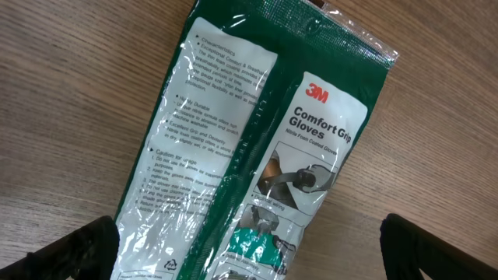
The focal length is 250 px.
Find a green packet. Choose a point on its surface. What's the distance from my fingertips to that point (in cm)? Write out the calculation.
Where the fingertips would meet: pixel (247, 229), depth ≈ 9.5 cm
Green packet: pixel (278, 69), depth ≈ 15.2 cm
Forward = object depth − fingertip depth = 15.2 − 9.5 = 5.7 cm
Right of the fingertips ≈ 1.9 cm
Down from the fingertips ≈ -7.6 cm
Distance = √(forward² + right² + down²) = √(5.7² + 1.9² + (-7.6)²) = 9.7 cm
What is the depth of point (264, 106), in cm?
15.4
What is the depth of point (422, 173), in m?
0.220
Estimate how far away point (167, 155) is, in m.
0.146
